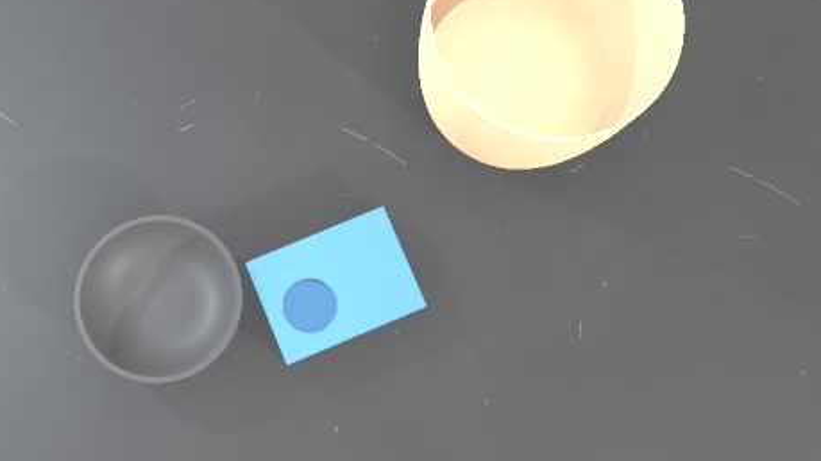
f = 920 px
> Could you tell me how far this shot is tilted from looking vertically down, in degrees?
11
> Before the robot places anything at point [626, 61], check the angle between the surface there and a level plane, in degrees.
83
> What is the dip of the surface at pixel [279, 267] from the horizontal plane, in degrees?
0
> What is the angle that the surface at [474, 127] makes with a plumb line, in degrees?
1
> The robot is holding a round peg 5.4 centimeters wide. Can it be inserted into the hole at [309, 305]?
nope
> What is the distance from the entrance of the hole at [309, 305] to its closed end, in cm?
1.8
